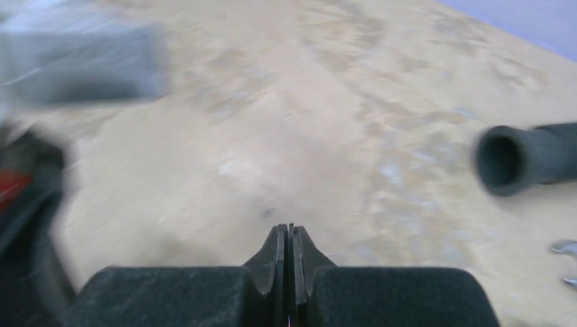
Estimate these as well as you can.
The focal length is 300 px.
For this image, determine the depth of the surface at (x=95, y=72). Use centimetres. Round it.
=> 9
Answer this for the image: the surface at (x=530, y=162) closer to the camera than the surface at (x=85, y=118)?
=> Yes
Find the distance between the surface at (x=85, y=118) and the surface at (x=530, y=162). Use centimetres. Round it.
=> 36
